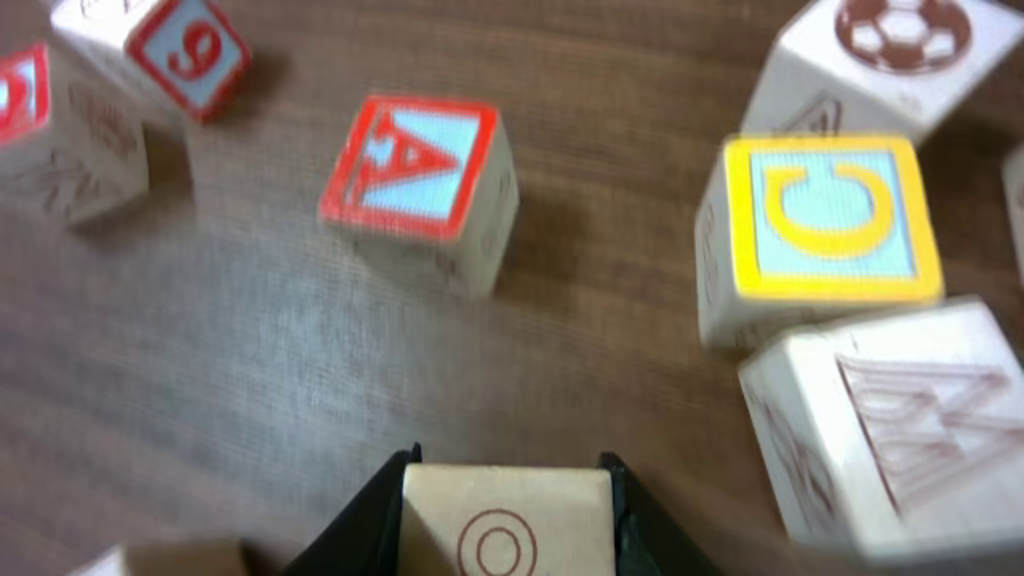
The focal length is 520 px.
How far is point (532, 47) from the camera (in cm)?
14.4
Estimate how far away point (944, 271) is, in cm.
10.4
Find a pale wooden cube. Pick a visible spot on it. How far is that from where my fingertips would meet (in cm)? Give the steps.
Where the fingertips would meet: pixel (505, 477), depth ≈ 9.5 cm
Pale wooden cube: pixel (72, 143), depth ≈ 12.8 cm
Forward = object depth − fingertip depth = 12.8 − 9.5 = 3.3 cm
Right of the fingertips ≈ -10.8 cm
Down from the fingertips ≈ -7.1 cm
Total distance = √(forward² + right² + down²) = √(3.3² + (-10.8)² + (-7.1)²) = 13.3 cm
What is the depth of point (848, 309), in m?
0.08
